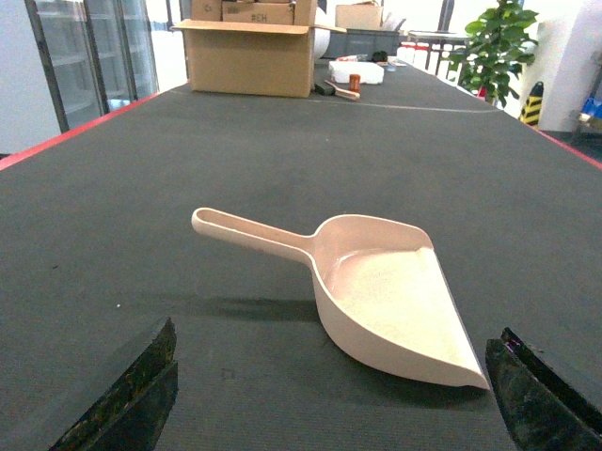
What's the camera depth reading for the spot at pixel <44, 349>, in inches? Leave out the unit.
13.5

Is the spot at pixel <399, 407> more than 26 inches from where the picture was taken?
no

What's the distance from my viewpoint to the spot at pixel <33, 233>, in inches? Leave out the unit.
20.4

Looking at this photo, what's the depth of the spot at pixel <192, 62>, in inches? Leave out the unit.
53.7

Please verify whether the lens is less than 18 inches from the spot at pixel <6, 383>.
yes

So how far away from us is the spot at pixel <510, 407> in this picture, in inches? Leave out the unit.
3.6

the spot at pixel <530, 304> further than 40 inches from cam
no

